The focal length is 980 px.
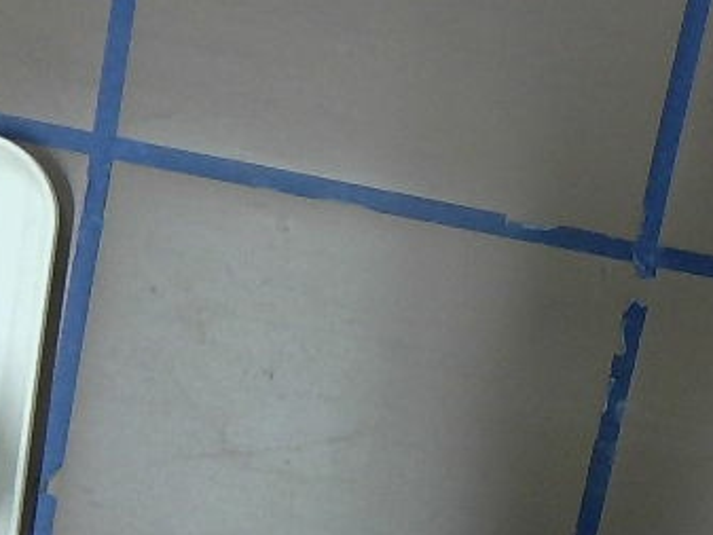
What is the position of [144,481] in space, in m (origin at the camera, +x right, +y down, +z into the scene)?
(-0.094, 0.096, 0.448)

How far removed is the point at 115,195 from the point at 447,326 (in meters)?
0.15

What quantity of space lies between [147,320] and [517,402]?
0.17 metres

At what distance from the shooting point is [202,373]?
441mm

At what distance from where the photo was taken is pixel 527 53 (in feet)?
1.36

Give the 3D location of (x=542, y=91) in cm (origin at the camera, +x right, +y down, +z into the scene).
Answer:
(8.0, -7.5, 41.6)

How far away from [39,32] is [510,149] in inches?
8.14

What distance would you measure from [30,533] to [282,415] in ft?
0.42

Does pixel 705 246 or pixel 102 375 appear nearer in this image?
pixel 705 246

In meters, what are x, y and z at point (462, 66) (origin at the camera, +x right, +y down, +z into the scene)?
(0.045, -0.086, 0.418)

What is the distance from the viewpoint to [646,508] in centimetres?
42.9

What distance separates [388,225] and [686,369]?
5.75 inches

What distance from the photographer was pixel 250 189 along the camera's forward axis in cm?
43.2

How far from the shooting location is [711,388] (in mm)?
421

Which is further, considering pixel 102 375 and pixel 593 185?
pixel 102 375

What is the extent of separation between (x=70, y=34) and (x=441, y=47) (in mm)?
157

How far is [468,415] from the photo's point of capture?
1.417 feet

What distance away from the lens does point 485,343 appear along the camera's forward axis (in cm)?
42.8

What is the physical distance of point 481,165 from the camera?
421 millimetres

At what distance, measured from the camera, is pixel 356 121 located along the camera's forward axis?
42.4 cm
